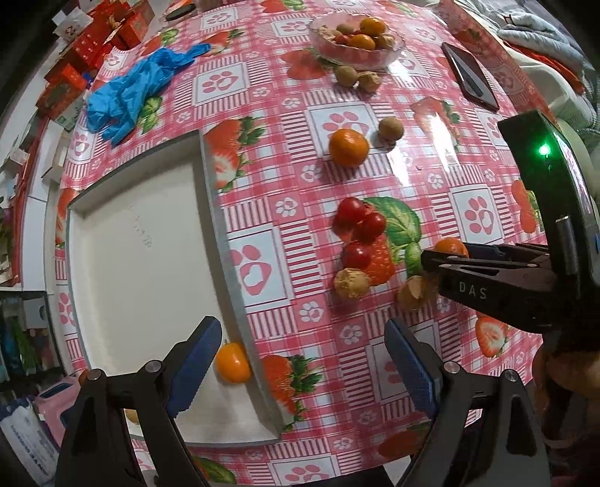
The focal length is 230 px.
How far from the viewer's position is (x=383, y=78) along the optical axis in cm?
21.9

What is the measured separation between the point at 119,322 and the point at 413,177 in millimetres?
350

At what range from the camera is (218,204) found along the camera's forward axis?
0.621 ft

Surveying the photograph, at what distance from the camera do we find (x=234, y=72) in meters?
0.222

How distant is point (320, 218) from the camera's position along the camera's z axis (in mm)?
202

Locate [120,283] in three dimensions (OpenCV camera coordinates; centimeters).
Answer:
(-19.8, 3.0, 19.3)

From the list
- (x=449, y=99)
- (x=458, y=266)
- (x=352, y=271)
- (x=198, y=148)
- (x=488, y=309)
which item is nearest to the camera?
(x=488, y=309)

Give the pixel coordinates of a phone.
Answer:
(471, 81)

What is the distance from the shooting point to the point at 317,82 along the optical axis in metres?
0.218

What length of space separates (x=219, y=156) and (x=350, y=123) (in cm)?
14.1

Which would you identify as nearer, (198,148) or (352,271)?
(352,271)

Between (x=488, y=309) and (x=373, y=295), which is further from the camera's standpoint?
(x=373, y=295)

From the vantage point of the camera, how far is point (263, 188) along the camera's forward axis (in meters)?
0.205

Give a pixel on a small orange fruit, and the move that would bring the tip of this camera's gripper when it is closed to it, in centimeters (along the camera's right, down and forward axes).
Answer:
(233,362), offset (-5.3, 4.8, 3.0)

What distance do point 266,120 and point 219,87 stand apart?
95 mm

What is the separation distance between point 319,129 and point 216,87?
15.2cm

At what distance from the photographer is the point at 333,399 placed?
0.186m

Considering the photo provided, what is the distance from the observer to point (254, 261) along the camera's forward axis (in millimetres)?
199

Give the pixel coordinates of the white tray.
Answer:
(221, 225)

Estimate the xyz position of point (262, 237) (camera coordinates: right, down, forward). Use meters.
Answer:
(-0.035, -0.016, 0.201)
